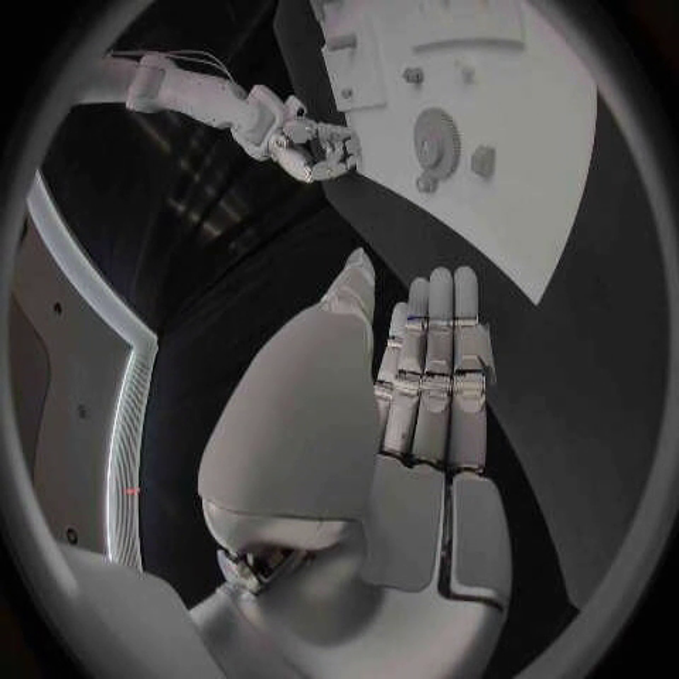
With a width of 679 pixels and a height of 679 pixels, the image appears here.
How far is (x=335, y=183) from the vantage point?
1.367ft

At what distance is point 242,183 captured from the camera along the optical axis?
4.170 ft

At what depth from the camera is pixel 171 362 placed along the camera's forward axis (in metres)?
1.204

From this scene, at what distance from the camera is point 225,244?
146.0 centimetres

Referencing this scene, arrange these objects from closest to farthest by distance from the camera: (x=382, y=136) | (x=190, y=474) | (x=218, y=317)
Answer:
1. (x=382, y=136)
2. (x=190, y=474)
3. (x=218, y=317)

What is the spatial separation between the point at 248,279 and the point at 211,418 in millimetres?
859

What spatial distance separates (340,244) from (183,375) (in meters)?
1.305

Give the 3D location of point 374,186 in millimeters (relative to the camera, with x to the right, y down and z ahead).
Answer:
(53, -217, 295)

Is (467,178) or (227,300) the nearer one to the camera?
(467,178)

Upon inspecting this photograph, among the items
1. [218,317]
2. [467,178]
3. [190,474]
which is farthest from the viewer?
[218,317]

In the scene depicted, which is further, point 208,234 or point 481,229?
point 208,234

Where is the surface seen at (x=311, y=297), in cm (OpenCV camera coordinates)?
(-16.9, -19.2, 103.4)

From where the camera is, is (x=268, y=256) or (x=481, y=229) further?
(x=268, y=256)

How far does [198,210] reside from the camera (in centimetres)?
123.6

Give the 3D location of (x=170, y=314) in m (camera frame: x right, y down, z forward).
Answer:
(-1.745, -0.222, 1.505)

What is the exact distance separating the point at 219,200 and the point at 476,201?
181.9 centimetres

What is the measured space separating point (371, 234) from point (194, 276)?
1.845 meters

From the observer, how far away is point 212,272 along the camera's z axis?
4.999 feet

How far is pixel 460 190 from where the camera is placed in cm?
15.9

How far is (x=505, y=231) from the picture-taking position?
131 millimetres

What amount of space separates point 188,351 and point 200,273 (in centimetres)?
66.4

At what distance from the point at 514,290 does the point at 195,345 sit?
1.618 meters

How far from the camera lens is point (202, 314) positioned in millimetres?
1347
